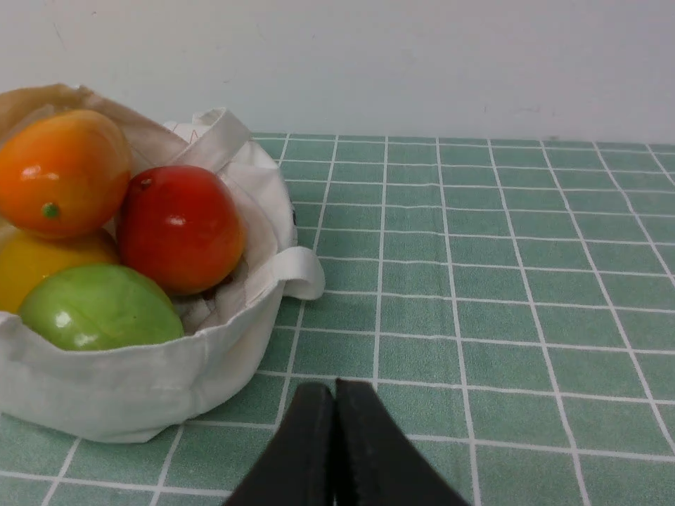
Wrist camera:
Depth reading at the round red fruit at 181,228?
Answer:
Approx. 35cm
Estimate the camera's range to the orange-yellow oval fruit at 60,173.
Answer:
Approx. 29cm
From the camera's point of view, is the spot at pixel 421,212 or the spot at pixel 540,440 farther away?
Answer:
The spot at pixel 421,212
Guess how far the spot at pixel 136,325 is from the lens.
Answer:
Approx. 28cm
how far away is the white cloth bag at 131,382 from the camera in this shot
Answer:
Approx. 26cm
